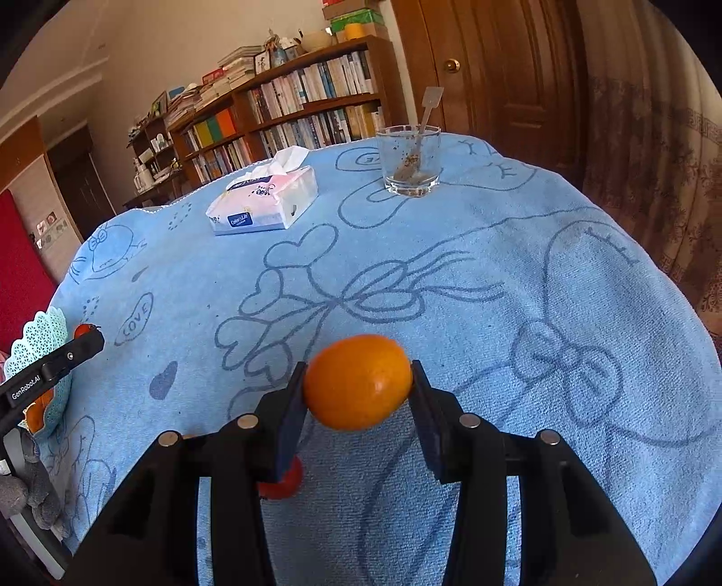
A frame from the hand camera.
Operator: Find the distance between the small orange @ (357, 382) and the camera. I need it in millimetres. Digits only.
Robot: 92
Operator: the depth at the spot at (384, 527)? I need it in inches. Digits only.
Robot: 3.6
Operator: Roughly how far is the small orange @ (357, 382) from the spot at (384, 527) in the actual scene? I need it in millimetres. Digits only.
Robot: 73
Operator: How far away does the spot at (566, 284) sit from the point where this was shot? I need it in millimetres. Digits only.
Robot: 147
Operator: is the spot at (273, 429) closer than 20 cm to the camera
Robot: yep
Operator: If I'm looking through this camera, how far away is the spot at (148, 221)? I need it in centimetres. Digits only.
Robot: 45.4
